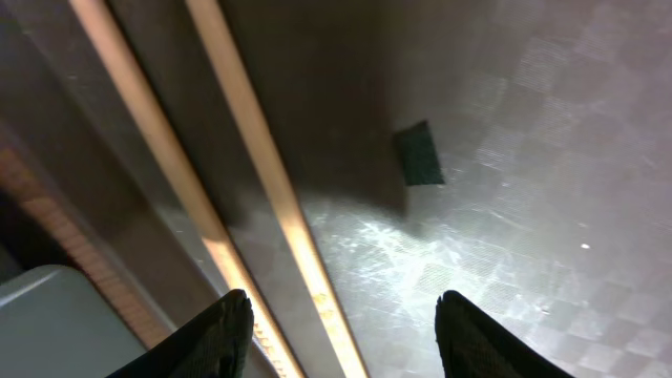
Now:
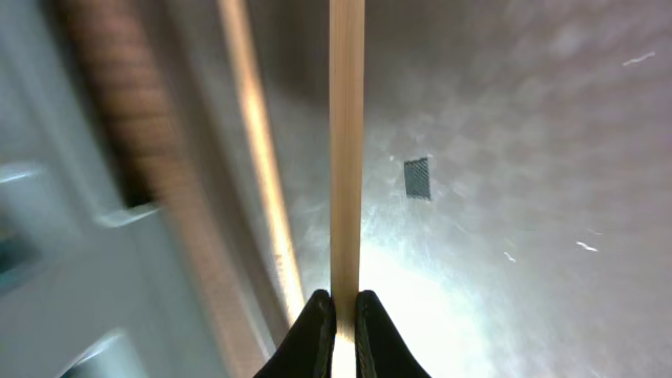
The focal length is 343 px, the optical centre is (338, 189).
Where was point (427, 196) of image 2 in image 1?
[440, 182]
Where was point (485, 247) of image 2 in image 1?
[544, 239]
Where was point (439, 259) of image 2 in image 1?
[475, 269]
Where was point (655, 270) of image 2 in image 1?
out of view
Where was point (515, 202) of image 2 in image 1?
[583, 162]
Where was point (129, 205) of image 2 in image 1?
[27, 270]
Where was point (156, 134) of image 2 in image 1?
[17, 169]
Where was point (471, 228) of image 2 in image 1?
[518, 215]
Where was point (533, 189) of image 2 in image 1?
[613, 135]
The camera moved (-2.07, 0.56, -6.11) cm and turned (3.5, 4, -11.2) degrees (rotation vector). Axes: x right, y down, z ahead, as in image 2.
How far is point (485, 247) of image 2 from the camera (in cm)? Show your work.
Same point in image 1: (544, 239)
Lens distortion: small
With the camera's turn undone = (544, 239) rotated by (-3.5, -4, 11.2) degrees = (500, 294)
Disparity in y = 294 − 247 = 47 px
Pixels from centre = 294 − 189 = 105 px
Depth = (focal length × move down − pixels from centre × move ahead) / disparity = (343 × 0.56 − 105 × (-6.11)) / 47 = (192.08 − (-641.55)) / 47 = 833.63 / 47 = 17.7 cm
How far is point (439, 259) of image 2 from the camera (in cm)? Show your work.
Same point in image 1: (475, 269)
Lens distortion: small
With the camera's turn undone = (475, 269) rotated by (-3.5, -4, 11.2) degrees = (430, 312)
Disparity in y = 312 − 259 = 53 px
Pixels from centre = 312 − 189 = 123 px
Depth = (focal length × move down − pixels from centre × move ahead) / disparity = (343 × 0.56 − 123 × (-6.11)) / 53 = (192.08 − (-751.53)) / 53 = 943.61 / 53 = 17.8 cm
